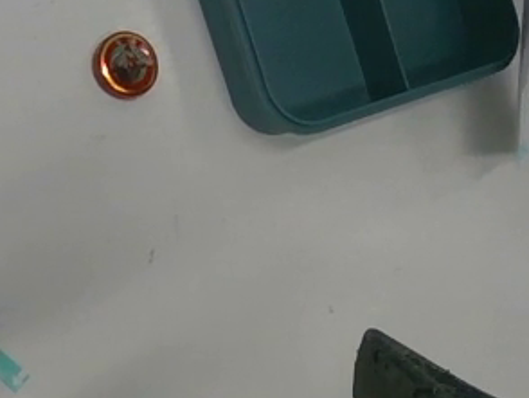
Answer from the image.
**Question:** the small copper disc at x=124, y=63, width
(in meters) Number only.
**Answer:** 0.026

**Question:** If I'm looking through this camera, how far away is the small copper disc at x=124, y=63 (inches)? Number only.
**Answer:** 12.0

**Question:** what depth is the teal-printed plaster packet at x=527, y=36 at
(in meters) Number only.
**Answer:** 0.402

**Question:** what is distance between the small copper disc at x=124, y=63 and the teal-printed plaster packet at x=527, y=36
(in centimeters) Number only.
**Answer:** 22.9

